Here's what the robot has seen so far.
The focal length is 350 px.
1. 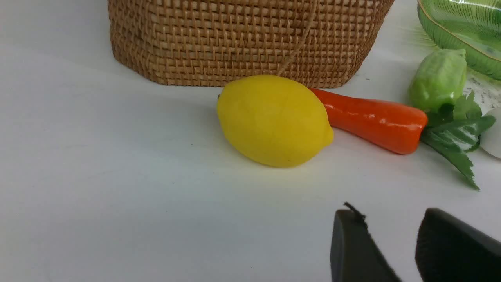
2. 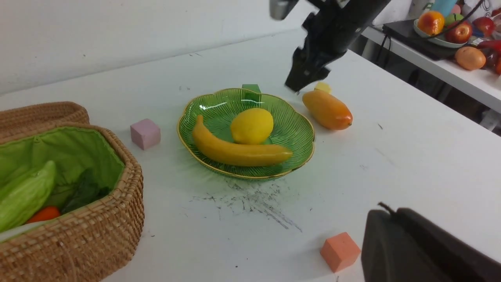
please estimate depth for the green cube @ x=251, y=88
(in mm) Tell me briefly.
Depth: 740 mm.
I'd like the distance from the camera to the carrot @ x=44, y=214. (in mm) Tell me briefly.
Around 425 mm.
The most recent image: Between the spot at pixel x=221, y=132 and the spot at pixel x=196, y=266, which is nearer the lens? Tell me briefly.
The spot at pixel x=196, y=266 sits closer.
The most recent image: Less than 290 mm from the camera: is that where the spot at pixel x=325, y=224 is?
nope
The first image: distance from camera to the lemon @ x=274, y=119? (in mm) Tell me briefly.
The depth is 239 mm.
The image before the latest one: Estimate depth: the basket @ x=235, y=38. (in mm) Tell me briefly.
It's 293 mm away.
